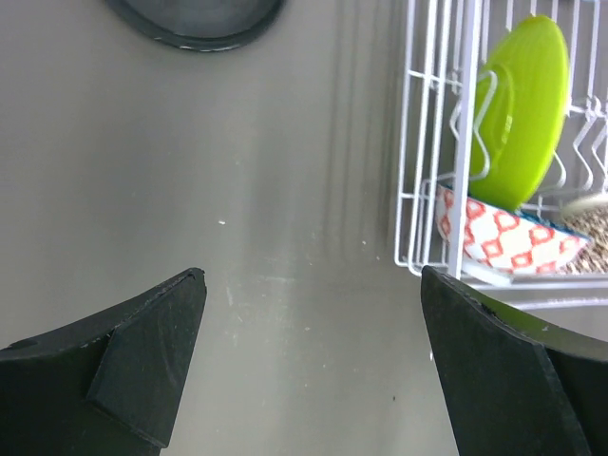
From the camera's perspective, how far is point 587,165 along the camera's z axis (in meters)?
0.438

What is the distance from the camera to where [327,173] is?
32.6 cm

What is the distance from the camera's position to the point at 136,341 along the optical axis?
94 mm

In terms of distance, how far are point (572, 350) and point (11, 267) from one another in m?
0.311

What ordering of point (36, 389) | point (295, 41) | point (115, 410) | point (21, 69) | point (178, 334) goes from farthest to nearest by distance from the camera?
1. point (295, 41)
2. point (21, 69)
3. point (178, 334)
4. point (115, 410)
5. point (36, 389)

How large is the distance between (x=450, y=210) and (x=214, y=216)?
0.184 m

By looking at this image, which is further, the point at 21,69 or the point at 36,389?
the point at 21,69

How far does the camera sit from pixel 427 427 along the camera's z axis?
38.4cm

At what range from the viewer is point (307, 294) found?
32.7 centimetres

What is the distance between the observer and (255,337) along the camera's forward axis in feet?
1.028

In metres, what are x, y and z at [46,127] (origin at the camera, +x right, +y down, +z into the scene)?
(-0.181, -0.069, 0.252)

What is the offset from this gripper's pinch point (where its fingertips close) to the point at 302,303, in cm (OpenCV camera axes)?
(-0.7, 4.7, 17.7)

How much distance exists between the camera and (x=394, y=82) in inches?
13.54

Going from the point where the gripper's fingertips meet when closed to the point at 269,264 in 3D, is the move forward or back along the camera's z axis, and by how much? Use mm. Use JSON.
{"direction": "forward", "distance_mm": 164}

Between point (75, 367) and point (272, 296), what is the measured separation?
248 millimetres

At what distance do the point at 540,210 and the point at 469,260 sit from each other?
0.647ft

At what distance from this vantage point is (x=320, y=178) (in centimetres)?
32.5

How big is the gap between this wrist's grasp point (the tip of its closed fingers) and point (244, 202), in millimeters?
168

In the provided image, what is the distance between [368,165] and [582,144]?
0.944 feet

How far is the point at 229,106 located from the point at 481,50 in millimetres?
256

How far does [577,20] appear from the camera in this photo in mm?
415

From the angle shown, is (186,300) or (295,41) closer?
(186,300)

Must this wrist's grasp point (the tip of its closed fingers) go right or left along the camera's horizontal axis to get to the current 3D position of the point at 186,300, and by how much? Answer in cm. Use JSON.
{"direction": "left", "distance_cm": 4.4}

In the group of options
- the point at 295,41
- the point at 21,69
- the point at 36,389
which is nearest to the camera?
the point at 36,389

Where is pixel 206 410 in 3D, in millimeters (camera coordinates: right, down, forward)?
(-84, 150, 303)

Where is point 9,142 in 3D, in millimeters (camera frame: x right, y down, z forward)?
(-200, -57, 246)

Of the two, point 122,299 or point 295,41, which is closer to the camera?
point 122,299
